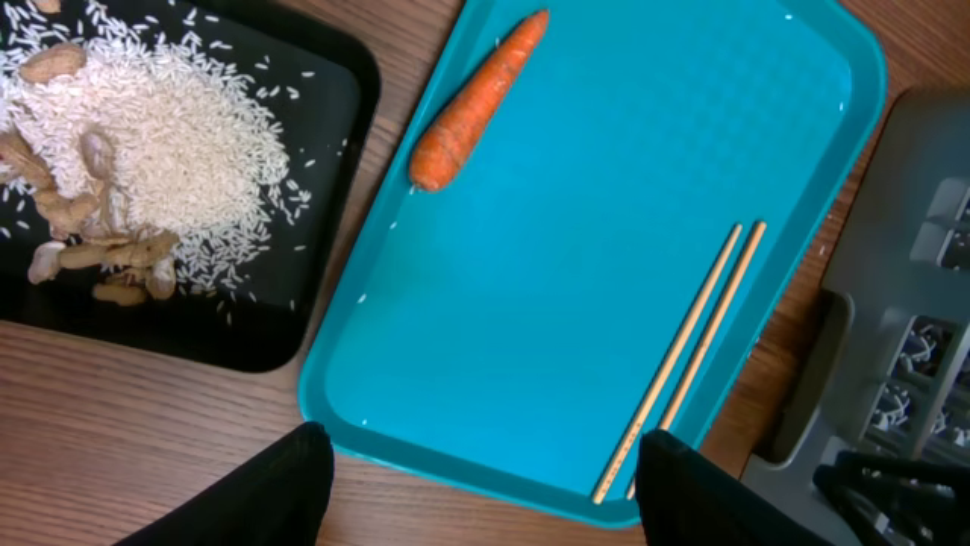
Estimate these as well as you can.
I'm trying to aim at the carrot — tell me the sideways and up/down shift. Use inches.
0.9 inches left and 0.6 inches up should do it.
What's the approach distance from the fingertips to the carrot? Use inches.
8.4 inches more.
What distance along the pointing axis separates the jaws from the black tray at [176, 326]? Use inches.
6.7 inches ahead.
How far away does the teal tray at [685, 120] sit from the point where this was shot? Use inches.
13.4 inches.
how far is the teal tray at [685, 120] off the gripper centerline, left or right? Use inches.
5.4 inches right to line up with the teal tray at [685, 120].
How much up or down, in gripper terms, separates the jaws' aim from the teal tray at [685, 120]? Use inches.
It's 0.7 inches up.
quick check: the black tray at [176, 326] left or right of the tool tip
Hmm, left.
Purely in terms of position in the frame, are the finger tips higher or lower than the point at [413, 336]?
The finger tips are lower in the frame.
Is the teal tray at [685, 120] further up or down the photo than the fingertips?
In the photo, the teal tray at [685, 120] appears further up.
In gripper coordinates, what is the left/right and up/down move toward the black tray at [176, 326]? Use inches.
To center the black tray at [176, 326] on the tool axis, the gripper moves 7.1 inches left and 3.1 inches down.
